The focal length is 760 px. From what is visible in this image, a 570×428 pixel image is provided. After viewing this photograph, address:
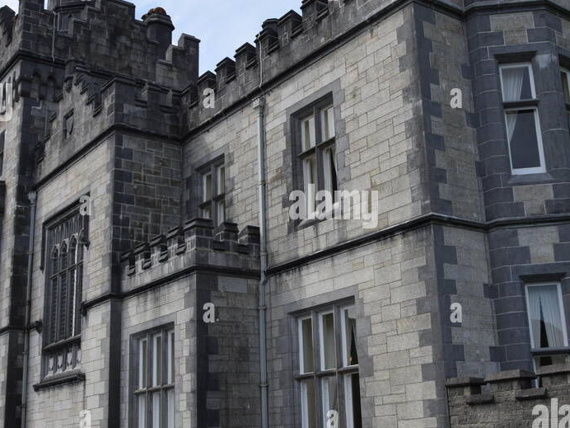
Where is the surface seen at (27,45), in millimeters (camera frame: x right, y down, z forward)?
(-8654, -5652, 26399)

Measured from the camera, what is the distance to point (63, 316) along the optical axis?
2307cm

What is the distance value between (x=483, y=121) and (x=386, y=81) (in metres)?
2.09

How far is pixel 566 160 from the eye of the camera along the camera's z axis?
47.2 ft

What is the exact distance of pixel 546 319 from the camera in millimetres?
13594

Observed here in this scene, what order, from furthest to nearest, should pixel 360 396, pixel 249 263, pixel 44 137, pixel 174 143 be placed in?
pixel 44 137 → pixel 174 143 → pixel 249 263 → pixel 360 396

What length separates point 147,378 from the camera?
60.2 ft

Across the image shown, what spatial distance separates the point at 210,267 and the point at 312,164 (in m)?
3.27

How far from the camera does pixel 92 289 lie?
819 inches

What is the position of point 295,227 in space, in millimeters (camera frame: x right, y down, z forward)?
(237, 298, 16881)

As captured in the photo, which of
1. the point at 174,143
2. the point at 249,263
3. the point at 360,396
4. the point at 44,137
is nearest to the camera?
the point at 360,396

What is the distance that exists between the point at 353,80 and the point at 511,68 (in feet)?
10.7

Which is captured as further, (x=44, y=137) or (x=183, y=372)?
(x=44, y=137)

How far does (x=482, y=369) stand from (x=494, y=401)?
1456mm

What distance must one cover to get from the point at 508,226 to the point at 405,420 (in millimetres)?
4112

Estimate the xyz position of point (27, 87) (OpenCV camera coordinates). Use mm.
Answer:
(-8688, -4278, 26439)

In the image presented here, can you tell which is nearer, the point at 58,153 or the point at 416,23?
the point at 416,23

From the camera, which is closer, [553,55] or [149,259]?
[553,55]

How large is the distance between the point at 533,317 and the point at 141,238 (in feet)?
36.0

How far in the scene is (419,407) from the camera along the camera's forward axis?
12.8 meters

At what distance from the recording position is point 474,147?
14.8 m

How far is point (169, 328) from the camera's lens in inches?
694

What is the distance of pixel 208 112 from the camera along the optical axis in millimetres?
20837
